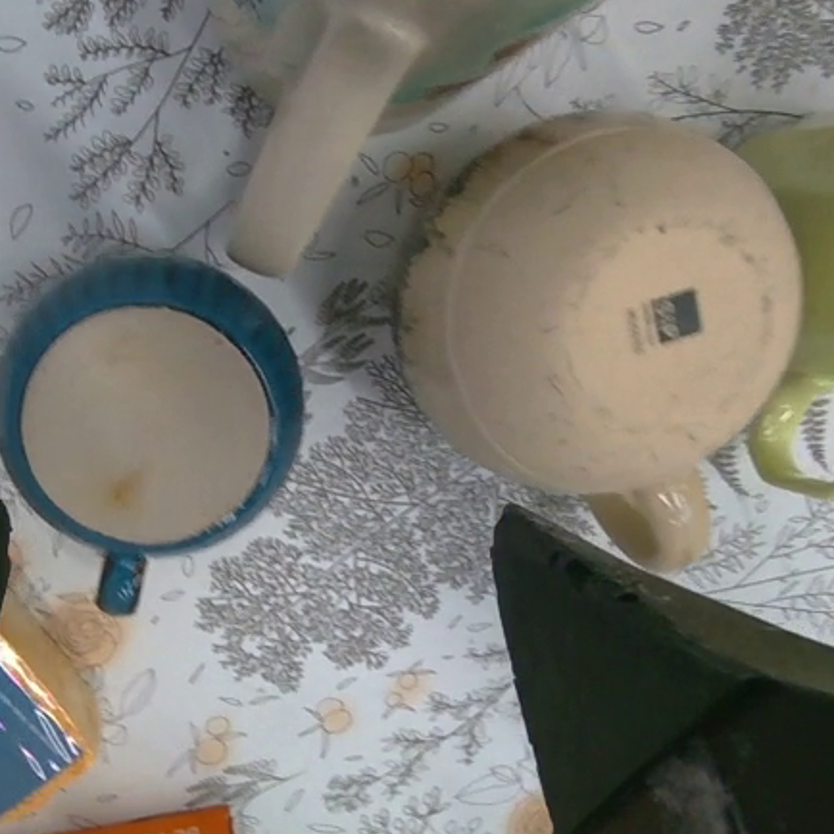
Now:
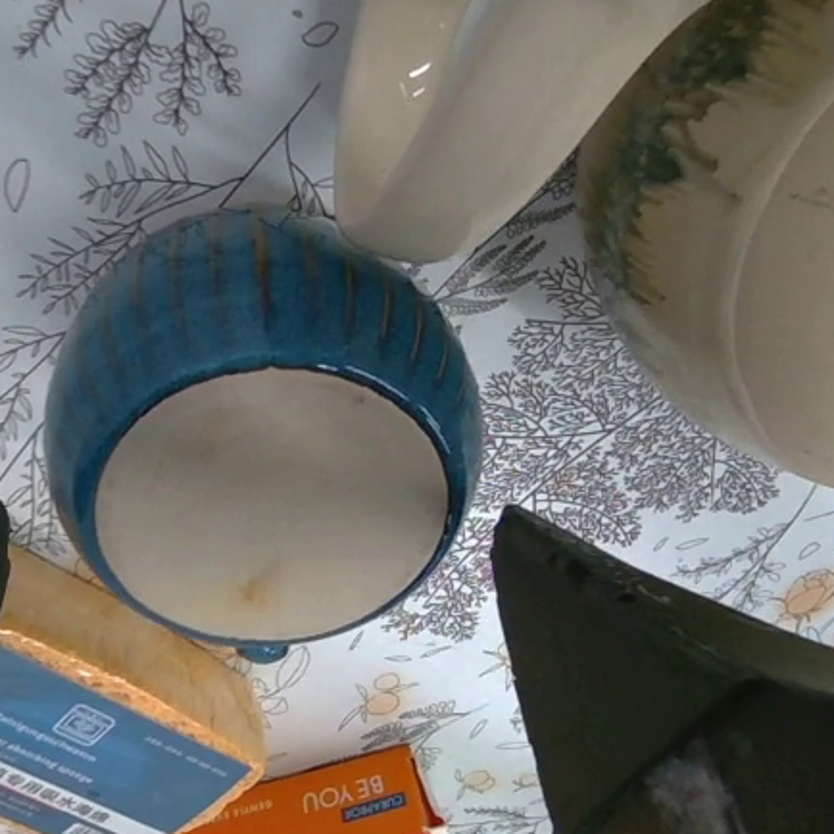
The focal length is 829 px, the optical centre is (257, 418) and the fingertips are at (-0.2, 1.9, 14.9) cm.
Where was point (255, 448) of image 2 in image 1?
[144, 366]
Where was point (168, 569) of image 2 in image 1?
[63, 461]
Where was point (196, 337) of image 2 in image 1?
[121, 288]
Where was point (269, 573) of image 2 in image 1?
[137, 478]
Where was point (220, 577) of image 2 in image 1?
[99, 474]
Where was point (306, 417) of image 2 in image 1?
[182, 349]
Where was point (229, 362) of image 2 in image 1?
[139, 300]
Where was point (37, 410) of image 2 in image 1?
out of view
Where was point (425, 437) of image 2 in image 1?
[257, 384]
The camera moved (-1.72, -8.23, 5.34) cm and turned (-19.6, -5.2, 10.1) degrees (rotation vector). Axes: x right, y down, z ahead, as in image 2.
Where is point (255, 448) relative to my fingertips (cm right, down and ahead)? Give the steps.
Match in image 1: (144, 366)
Lens distortion: small
With the camera's turn undone = (144, 366) rotated by (19.6, 5.2, -10.1) degrees = (180, 82)
Parallax in y = 82 - 448 = -366 px
Pixels from centre = 82 - 418 = -336 px
Depth = (focal length * move down - pixels from centre * move ahead) / parallax = (829 * (-8.23) - (-336) * 5.34) / (-366) = (-6822.67 - (-1794.24)) / (-366) = -5028.43 / (-366) = 13.7 cm
Right of the camera = (x - centre x) * depth / focal length = (255 - 257) * 13.7 / 829 = 0.0 cm
Down from the camera = (y - centre y) * depth / focal length = (448 - 418) * 13.7 / 829 = 0.5 cm
Offset = (right, down, depth) - fingertips = (0.0, 0.5, 13.7) - (-0.2, 1.9, 14.9) = (0.2, -1.4, -1.2) cm
Is that point where the fingertips would close? no
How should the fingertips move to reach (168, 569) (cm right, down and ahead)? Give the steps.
Match in image 1: (63, 461)
Lens distortion: small
With the camera's turn undone = (63, 461) rotated by (19.6, 5.2, -10.1) degrees = (121, 202)
Parallax in y = 202 - 569 = -367 px
Pixels from centre = 202 - 418 = -216 px
Depth = (focal length * move down - pixels from centre * move ahead) / parallax = (829 * (-8.23) - (-216) * 5.34) / (-367) = (-6822.67 - (-1153.44)) / (-367) = -5669.23 / (-367) = 15.4 cm
Right of the camera = (x - centre x) * depth / focal length = (168 - 257) * 15.4 / 829 = -1.7 cm
Down from the camera = (y - centre y) * depth / focal length = (569 - 418) * 15.4 / 829 = 2.8 cm
Offset = (right, down, depth) - fingertips = (-1.7, 2.8, 15.4) - (-0.2, 1.9, 14.9) = (-1.5, 0.9, 0.5) cm
Is that point where the fingertips would close? yes
